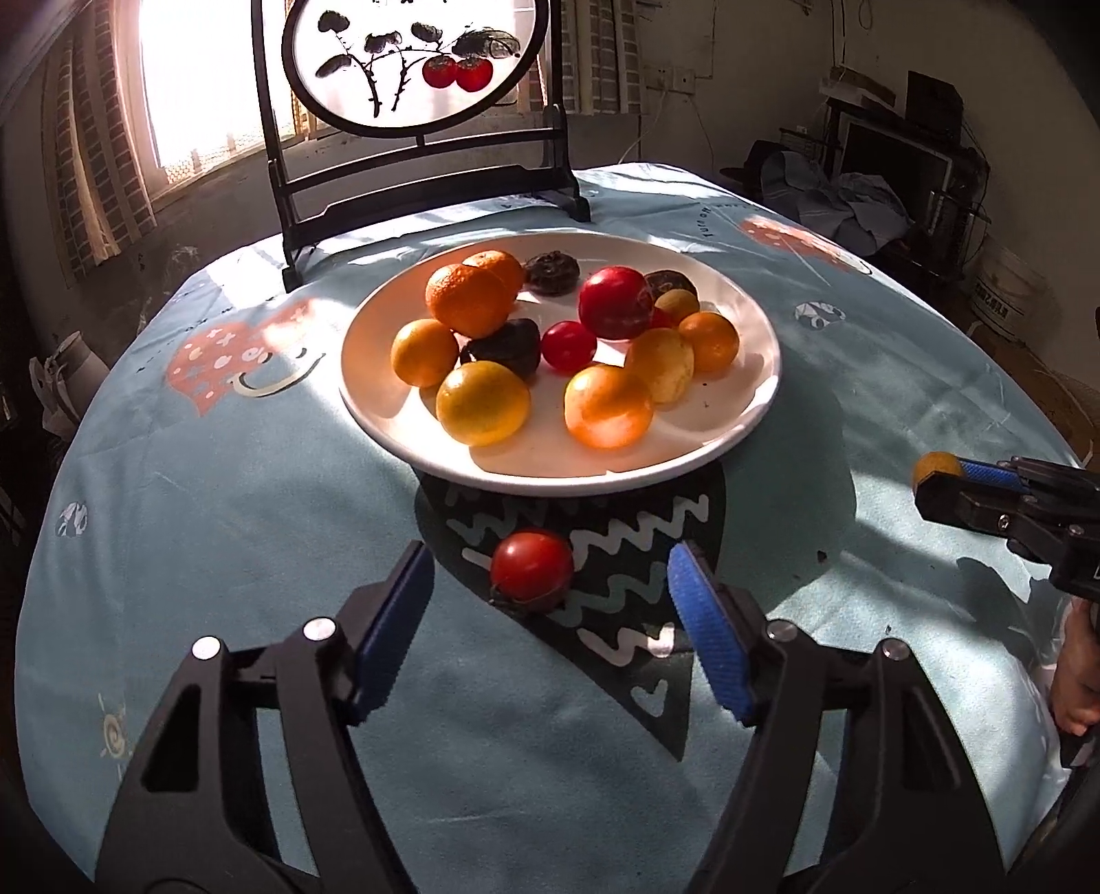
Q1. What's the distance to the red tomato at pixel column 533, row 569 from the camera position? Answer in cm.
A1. ~13.8cm.

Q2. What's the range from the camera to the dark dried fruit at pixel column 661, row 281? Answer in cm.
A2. ~26.6cm.

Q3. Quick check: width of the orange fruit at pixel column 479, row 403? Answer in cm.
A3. ~3.8cm.

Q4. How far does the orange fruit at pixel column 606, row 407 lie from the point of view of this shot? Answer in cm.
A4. ~17.1cm.

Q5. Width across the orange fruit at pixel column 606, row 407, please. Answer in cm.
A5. ~3.8cm.

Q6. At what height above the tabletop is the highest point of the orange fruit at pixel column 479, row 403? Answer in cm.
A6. ~4.2cm.

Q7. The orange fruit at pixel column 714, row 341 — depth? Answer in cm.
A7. ~21.1cm.

